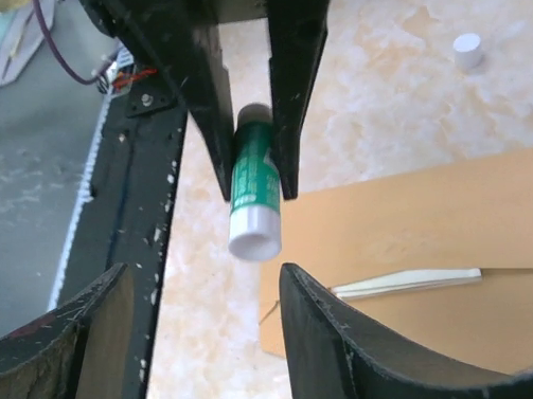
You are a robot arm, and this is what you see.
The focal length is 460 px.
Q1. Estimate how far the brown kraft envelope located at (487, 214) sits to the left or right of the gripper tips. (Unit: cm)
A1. right: 18.7 centimeters

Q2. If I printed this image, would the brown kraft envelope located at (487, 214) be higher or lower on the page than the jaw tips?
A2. higher

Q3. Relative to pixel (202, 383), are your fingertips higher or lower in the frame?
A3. higher

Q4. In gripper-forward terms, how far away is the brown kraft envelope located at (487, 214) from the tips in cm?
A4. 11.7 centimeters

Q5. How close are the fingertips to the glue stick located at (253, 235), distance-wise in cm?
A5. 2.3 centimeters

